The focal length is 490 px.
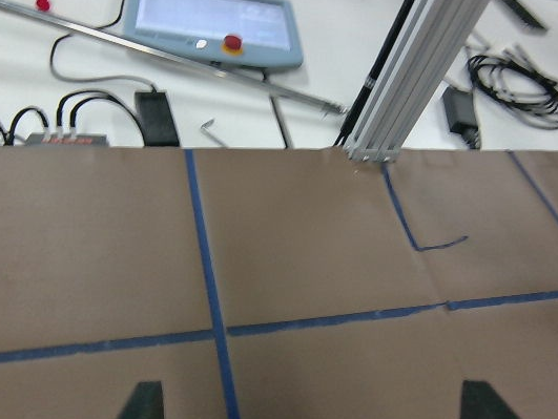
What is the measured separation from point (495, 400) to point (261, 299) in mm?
331

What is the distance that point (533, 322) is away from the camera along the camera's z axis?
49.2 centimetres

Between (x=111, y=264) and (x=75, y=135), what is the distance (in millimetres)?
154

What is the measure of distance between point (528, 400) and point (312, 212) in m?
0.270

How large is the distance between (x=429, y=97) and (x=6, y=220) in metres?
0.427

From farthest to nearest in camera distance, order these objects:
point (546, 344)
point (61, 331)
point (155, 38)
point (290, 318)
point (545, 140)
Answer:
point (545, 140)
point (155, 38)
point (546, 344)
point (290, 318)
point (61, 331)

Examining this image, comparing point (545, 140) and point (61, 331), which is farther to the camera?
point (545, 140)

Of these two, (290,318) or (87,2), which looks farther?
(87,2)

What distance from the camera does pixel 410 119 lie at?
52.1 cm

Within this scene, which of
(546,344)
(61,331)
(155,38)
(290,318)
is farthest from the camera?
(155,38)

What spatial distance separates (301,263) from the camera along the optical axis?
1.563ft

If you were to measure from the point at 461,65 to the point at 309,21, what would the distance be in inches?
11.14

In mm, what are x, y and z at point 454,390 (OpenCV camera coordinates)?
(160, 165, 441)

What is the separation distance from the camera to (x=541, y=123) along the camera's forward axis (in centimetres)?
78.5

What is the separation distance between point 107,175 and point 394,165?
1.038 feet

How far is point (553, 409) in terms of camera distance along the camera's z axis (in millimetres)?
449

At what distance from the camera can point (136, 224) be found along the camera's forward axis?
1.526ft

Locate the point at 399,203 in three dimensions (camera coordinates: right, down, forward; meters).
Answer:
(0.134, -0.007, 0.537)

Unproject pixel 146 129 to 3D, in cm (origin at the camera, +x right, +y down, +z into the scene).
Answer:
(-14.3, -8.6, 52.6)

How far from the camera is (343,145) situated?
0.567m

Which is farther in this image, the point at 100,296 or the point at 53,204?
the point at 53,204

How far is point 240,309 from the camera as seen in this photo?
1.450 feet

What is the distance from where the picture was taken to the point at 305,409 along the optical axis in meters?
0.409
